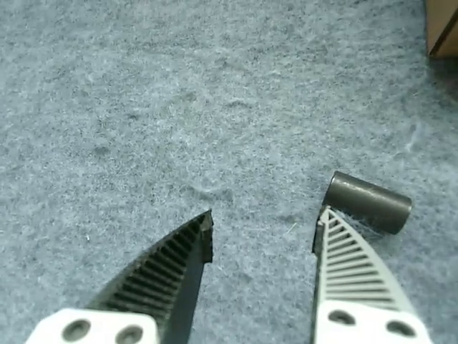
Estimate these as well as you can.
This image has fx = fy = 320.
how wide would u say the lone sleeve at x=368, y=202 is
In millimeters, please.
18 millimeters

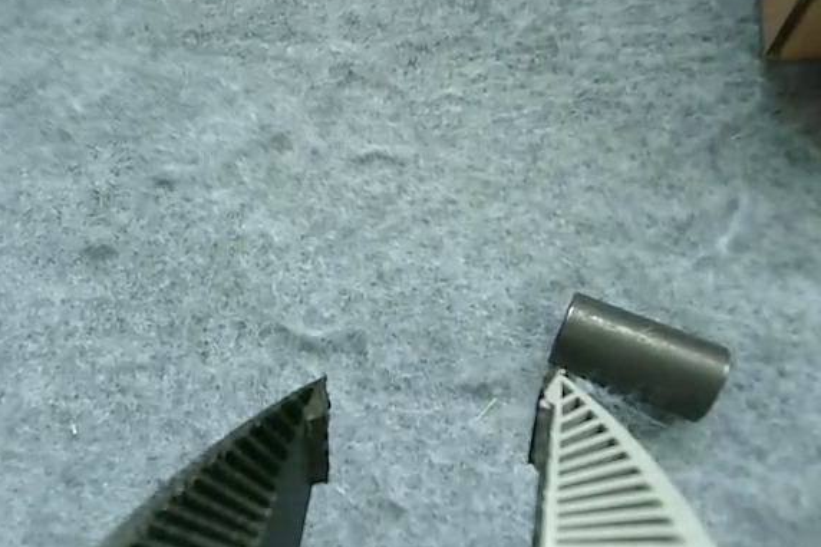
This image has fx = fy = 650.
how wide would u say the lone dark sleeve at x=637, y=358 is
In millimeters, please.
17 millimeters

